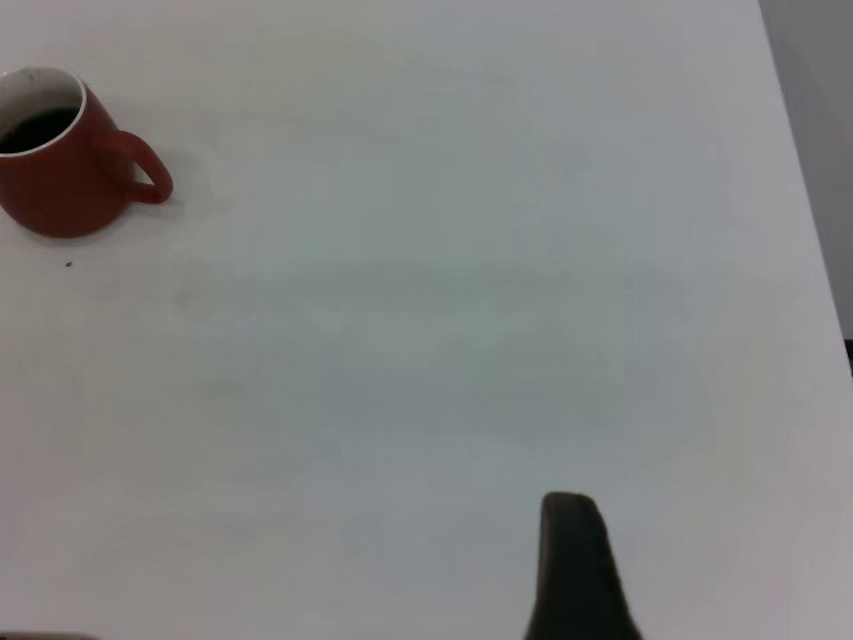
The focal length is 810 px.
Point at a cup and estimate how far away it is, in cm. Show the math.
Position in the image: (53, 187)
Edges: (86, 84), (86, 235)
Apparent size = 235 − 84 = 151 px
Actual size ≈ 10.6 cm
Depth = focal length × actual size / apparent size = 810 × 10.6 / 151 = 56.9 cm
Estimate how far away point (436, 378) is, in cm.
52.4
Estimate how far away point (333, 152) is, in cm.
62.0
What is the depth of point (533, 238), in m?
0.58
